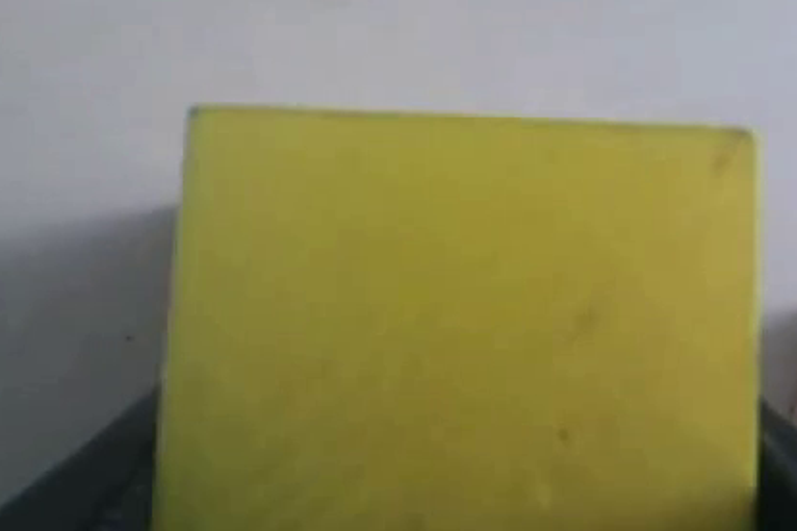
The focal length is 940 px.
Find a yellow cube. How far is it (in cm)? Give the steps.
Position in the image: (455, 406)
Edge pixels: (160, 402), (757, 425)
Span in pixels = sqrt((757 - 160)**2 + (425 - 402)**2) = 597 px
Actual span ~ 5.3 cm
Distance = focal length * actual span / span in pixels = 940 * 5.3 / 597 = 8.3 cm
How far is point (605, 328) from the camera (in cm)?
8.5
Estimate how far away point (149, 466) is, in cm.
8.7
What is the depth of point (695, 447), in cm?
8.5
